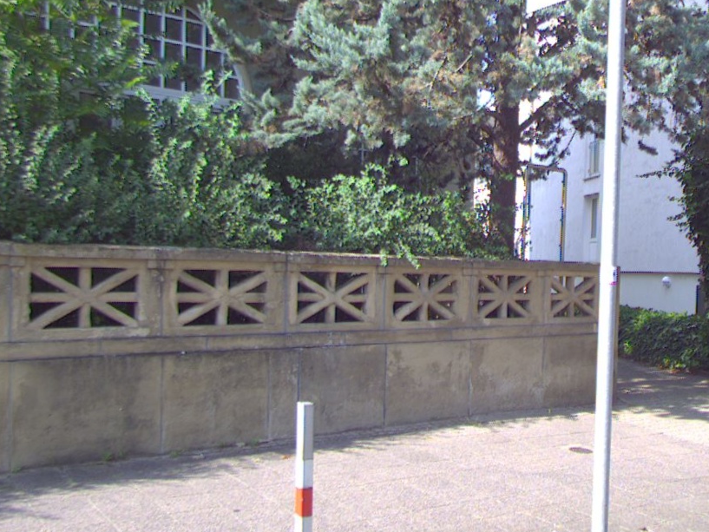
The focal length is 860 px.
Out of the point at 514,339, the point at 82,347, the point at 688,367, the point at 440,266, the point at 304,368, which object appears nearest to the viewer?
the point at 82,347

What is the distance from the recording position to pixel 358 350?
274 inches

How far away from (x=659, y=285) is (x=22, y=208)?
1944cm

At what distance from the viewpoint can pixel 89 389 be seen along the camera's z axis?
5819 mm

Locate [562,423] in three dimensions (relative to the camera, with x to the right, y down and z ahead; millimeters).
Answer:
(1841, 1337, 7395)

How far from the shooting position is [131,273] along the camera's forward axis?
19.8ft

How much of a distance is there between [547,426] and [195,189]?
3391mm

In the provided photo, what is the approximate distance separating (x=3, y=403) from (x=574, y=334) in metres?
5.11

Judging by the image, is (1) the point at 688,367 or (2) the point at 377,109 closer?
(2) the point at 377,109

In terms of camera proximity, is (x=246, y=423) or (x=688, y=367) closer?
(x=246, y=423)

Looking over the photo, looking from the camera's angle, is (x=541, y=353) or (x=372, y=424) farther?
(x=541, y=353)

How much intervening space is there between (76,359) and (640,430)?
4.52 meters

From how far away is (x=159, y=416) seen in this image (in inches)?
240

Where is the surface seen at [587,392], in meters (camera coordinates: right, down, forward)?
(2.36, 1.24, 8.46)

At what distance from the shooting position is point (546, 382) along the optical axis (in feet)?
26.7

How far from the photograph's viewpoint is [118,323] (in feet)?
19.7

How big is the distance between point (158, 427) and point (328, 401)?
1324 mm

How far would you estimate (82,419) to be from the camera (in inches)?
229

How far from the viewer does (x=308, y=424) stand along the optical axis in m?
6.72

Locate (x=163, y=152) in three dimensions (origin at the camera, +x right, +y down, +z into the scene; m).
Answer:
(-1.32, -0.77, 6.38)

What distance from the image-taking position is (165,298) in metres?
6.16

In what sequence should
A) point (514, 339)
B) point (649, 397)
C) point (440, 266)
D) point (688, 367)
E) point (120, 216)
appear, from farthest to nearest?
point (688, 367)
point (649, 397)
point (514, 339)
point (440, 266)
point (120, 216)

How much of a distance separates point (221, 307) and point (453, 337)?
1981 millimetres
